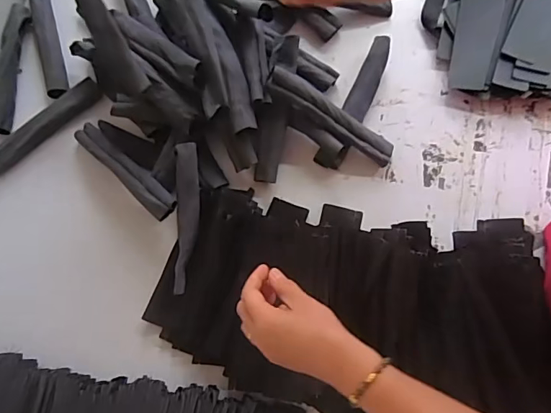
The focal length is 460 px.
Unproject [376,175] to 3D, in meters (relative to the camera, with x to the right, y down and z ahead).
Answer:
(0.136, -0.041, 0.624)

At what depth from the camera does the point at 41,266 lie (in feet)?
2.074

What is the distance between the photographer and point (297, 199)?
0.614 m

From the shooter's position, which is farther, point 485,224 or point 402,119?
point 402,119

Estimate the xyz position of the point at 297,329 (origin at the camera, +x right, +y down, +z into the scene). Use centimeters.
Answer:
(1.9, 11.2, 40.5)

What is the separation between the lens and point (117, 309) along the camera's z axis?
1.996 ft

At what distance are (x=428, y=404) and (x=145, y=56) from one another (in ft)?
1.663

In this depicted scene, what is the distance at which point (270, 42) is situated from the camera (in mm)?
630

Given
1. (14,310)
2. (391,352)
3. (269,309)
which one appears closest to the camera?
(269,309)

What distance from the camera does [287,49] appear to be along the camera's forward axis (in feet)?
1.998

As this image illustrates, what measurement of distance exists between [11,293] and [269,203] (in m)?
0.377

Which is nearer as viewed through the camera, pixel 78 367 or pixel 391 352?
pixel 391 352

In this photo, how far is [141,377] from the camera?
567 mm

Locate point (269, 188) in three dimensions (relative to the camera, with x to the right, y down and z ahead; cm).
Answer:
(-0.8, -2.3, 61.9)

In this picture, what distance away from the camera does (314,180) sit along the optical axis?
0.624 metres

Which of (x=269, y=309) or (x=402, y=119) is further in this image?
(x=402, y=119)

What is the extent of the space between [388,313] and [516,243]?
183 mm

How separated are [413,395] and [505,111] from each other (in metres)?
0.435

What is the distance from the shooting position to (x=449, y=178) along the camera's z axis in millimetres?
618

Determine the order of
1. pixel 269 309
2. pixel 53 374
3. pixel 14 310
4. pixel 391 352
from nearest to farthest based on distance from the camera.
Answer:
1. pixel 269 309
2. pixel 391 352
3. pixel 53 374
4. pixel 14 310

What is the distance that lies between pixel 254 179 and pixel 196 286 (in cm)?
16.2

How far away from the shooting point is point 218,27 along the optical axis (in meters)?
0.593

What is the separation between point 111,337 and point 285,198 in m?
0.298
